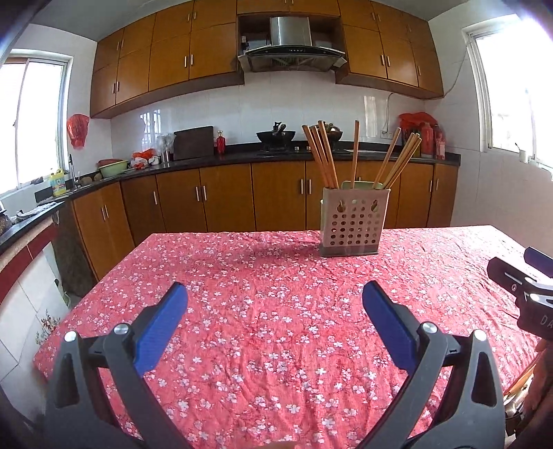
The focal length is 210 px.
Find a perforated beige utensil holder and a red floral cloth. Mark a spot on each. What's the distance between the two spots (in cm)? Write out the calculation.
Perforated beige utensil holder: pixel (352, 214), depth ~ 37.8 cm
Red floral cloth: pixel (275, 351), depth ~ 21.5 cm
Difference across the image ~ 21.9 cm
Depth difference = 37.8 - 21.5 = 16.3 cm
Distance = sqrt(difference across the image**2 + depth difference**2) = sqrt(21.9**2 + 16.3**2) = 27.3 cm
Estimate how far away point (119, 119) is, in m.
1.662
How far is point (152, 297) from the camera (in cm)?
29.7
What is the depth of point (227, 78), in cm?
141.4
